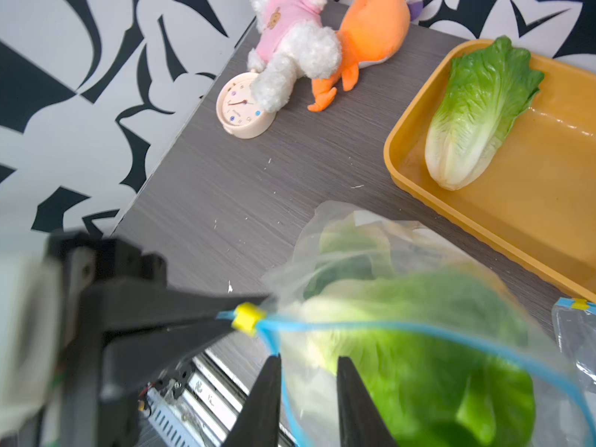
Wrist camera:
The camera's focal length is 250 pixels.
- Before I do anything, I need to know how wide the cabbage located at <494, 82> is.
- 3.9 inches.
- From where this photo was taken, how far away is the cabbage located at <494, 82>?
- 12.4 inches.
